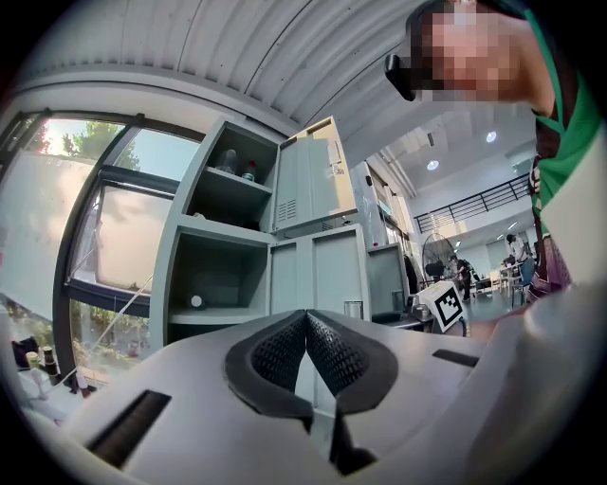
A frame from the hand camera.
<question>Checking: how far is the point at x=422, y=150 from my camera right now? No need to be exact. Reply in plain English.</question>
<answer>It's roughly 3.53m from the lens.</answer>
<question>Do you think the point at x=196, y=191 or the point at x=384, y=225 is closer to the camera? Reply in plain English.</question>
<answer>It's the point at x=196, y=191.</answer>
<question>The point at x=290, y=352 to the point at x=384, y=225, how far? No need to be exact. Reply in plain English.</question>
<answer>About 3.61m apart.</answer>
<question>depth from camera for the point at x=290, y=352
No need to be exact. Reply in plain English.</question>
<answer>Looks like 0.08m.</answer>
